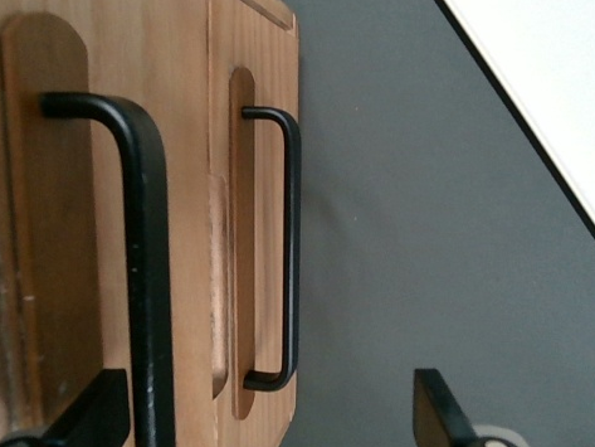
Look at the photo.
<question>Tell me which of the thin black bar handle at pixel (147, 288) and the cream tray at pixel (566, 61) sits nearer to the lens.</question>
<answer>the thin black bar handle</answer>
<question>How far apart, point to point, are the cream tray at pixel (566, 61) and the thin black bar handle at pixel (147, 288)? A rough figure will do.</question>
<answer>roughly 34 cm</answer>
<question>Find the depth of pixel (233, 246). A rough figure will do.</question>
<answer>roughly 27 cm</answer>
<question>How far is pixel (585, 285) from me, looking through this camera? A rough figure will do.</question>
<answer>roughly 36 cm</answer>
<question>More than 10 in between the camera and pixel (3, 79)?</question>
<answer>no</answer>
